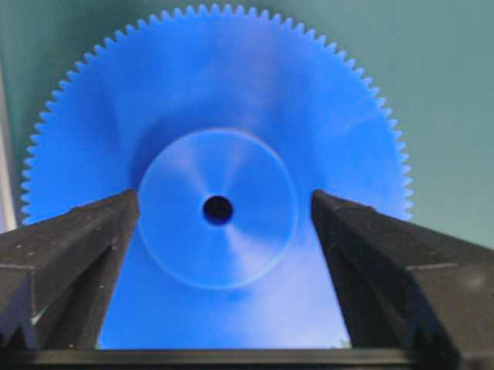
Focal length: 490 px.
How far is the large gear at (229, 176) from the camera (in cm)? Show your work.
Actual size ≈ 15.5 cm
Opposite edges: (26, 177), (406, 176)
Apparent size = sqrt((406 - 26)^2 + (177 - 176)^2) = 380 px
Depth = focal length * actual size / apparent size = 490 * 15.5 / 380 = 20.0 cm
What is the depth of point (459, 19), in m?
0.20
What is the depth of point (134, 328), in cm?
20.4
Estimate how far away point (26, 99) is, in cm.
20.5
